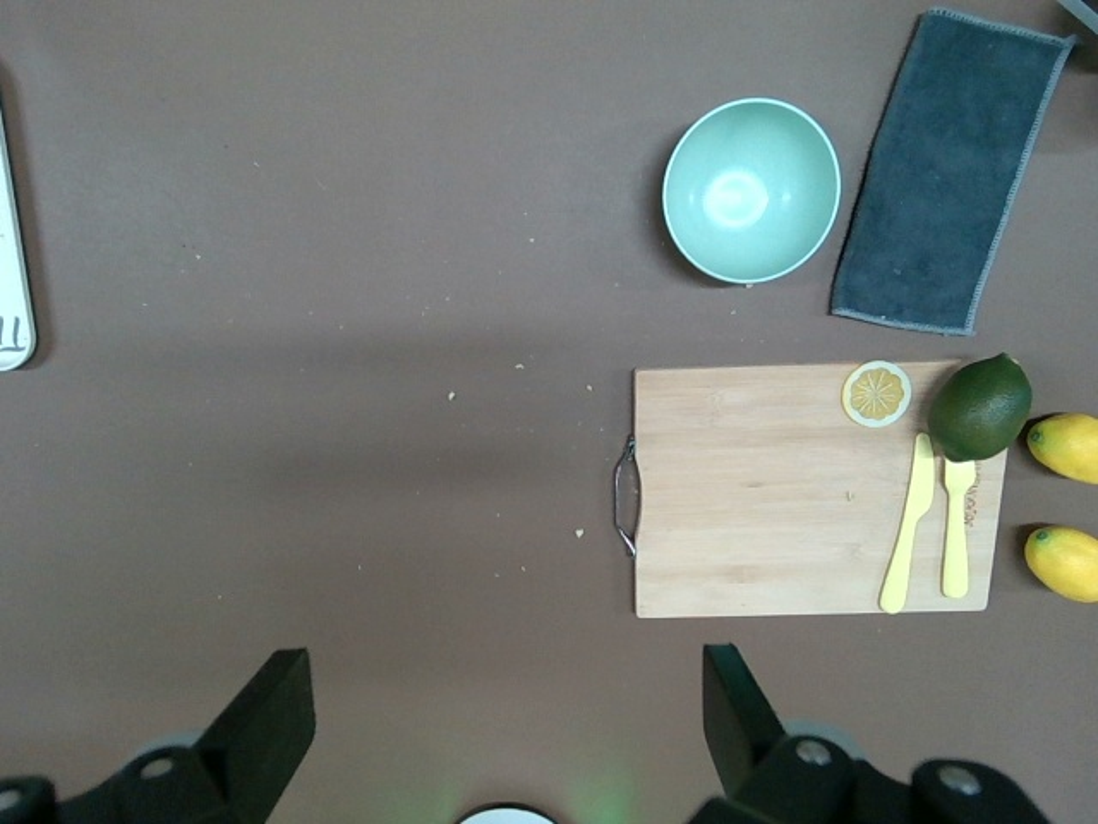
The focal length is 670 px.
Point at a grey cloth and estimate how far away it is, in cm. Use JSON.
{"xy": [951, 163], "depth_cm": 53.2}
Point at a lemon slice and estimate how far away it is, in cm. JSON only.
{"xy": [877, 392], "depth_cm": 56.6}
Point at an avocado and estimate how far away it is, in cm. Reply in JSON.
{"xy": [980, 405], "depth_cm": 51.1}
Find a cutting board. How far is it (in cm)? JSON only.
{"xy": [772, 498], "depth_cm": 59.3}
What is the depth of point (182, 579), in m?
0.64
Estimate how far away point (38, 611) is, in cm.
65.2
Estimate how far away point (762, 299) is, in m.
0.56
